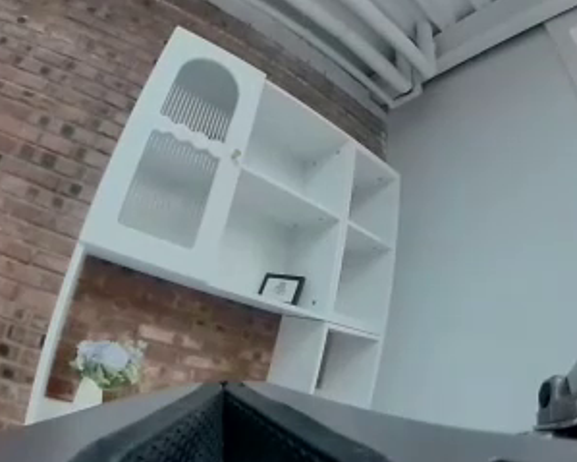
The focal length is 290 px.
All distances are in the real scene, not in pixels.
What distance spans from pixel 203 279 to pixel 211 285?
0.101 feet

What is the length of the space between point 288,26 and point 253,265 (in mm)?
1121

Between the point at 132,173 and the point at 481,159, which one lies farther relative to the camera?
the point at 481,159

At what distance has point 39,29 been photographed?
670mm

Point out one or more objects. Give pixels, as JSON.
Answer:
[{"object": "shelving", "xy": [236, 209]}]

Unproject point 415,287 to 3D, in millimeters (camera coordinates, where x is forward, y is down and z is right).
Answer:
(1357, 257, 604)

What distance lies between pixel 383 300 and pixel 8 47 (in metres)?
1.599

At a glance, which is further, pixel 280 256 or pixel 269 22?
pixel 269 22

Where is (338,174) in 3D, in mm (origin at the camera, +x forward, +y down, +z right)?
(1037, -196, 179)

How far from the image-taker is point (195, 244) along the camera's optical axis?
0.618 meters

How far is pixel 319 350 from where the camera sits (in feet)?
2.693

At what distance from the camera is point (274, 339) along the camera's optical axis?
1085mm

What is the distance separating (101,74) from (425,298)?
1.601 metres

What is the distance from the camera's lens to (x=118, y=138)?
2.700ft

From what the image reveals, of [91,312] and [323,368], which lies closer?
[91,312]

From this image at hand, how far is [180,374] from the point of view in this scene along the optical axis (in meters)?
0.838

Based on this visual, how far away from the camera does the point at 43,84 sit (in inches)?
26.64

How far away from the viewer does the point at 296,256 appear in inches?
41.11
